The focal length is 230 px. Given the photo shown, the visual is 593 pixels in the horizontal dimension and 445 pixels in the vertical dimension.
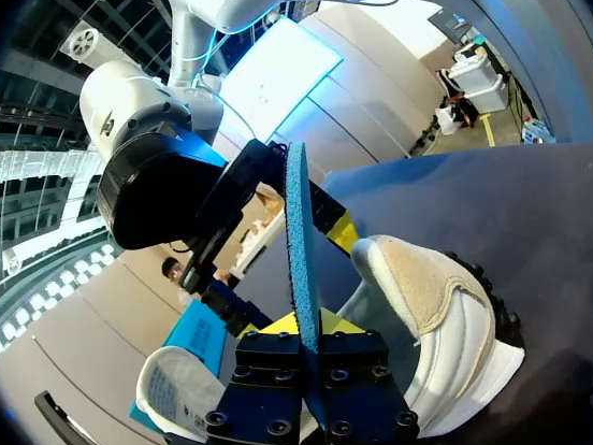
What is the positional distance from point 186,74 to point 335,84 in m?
1.828

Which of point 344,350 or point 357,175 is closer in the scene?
point 344,350

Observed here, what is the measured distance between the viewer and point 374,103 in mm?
1969

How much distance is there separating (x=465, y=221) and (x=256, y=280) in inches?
26.62

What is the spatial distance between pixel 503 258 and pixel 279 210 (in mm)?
1780

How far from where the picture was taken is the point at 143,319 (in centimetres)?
181.9

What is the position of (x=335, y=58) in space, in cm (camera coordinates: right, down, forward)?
(28.5, -129.9, 143.9)

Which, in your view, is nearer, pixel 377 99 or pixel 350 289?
pixel 350 289

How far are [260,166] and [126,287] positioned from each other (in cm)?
268.2

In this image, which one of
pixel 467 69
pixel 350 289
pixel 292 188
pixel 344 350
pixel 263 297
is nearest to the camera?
pixel 344 350

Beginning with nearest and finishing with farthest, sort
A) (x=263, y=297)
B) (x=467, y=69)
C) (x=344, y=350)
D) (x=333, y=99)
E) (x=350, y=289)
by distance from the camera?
(x=344, y=350), (x=350, y=289), (x=263, y=297), (x=467, y=69), (x=333, y=99)

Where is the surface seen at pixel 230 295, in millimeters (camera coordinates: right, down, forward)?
(-52, 57, 167)

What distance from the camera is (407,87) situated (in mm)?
1991

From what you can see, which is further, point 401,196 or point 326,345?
point 401,196

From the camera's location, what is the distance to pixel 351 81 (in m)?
1.883

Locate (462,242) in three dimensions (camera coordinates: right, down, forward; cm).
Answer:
(15.9, 1.9, 17.6)

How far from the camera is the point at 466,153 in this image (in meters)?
0.245

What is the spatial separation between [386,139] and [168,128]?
2.310m

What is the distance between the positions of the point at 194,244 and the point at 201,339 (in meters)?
0.488

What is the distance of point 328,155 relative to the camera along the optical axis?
6.752 feet

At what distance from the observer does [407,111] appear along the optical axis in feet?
6.695

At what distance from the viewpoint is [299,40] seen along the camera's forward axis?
138.8 cm

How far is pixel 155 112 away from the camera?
0.478 ft
